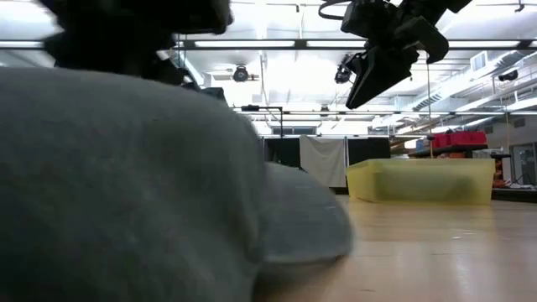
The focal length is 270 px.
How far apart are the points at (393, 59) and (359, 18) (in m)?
0.07
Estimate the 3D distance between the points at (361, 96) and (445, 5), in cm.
16.3
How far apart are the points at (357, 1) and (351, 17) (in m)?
0.02
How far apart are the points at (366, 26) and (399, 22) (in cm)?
6.6
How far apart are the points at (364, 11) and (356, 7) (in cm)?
1.4
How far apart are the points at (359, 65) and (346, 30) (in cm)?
5.5
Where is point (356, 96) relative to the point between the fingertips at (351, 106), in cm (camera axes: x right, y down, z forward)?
0.2, -1.1, -1.5
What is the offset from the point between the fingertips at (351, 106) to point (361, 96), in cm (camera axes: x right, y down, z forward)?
0.9, -1.0, -1.5
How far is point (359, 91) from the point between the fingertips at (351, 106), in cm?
2.4
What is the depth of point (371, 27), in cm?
36.6
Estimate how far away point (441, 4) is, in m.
0.36
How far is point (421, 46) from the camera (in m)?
0.30
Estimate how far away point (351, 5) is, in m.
0.36
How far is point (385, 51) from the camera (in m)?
0.34
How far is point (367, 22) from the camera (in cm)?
35.4
